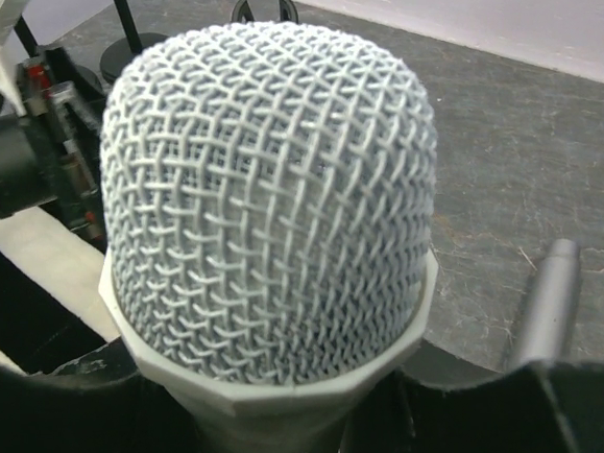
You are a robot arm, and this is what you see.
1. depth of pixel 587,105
Somewhere near 21 in.
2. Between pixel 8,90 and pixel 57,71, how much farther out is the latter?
Estimated 3 in.
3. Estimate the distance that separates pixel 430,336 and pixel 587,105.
14 in
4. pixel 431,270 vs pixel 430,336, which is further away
That's pixel 430,336.
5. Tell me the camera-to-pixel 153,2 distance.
Pixel 153,2 sits about 28 in away.
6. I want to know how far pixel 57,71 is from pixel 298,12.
Around 19 in.
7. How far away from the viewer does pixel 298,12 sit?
The depth is 27 in.
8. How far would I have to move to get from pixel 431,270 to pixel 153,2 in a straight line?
Roughly 31 in.
